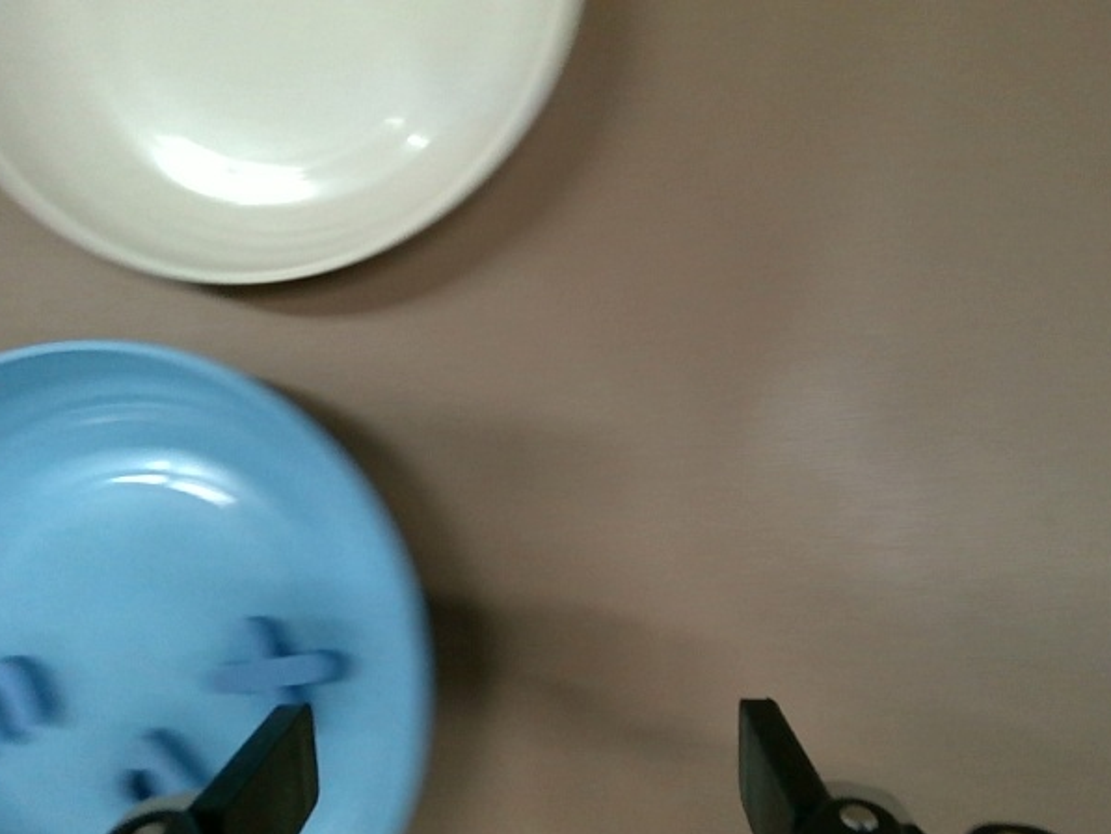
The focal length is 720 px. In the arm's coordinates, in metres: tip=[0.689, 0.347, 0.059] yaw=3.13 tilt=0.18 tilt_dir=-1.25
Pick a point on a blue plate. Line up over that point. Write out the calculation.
Blue plate: at (192, 566)
Going straight down, the gripper lands at: (550, 652)
Error right in the image ≈ -0.113 m
Error up in the image ≈ 0.028 m
Image right, in the arm's axes = (cos(yaw), sin(yaw)) = (cos(3.13), sin(3.13)) = (-1.000, 0.012)
Image up, in the arm's axes = (-sin(yaw), cos(yaw)) = (-0.012, -1.000)
Move = error right * image right + error up * image up = -0.113 * (-1.000, 0.012) + 0.028 * (-0.012, -1.000) = (0.113, -0.029) m
Goal = tip + move = (0.689, 0.347) + (0.113, -0.029) = (0.802, 0.318) m
Length of the move = sqrt(0.113^2 + (-0.029)^2) = 0.117 m
Lined up already (within 0.02 m)? 0.117 >= 0.02, so no
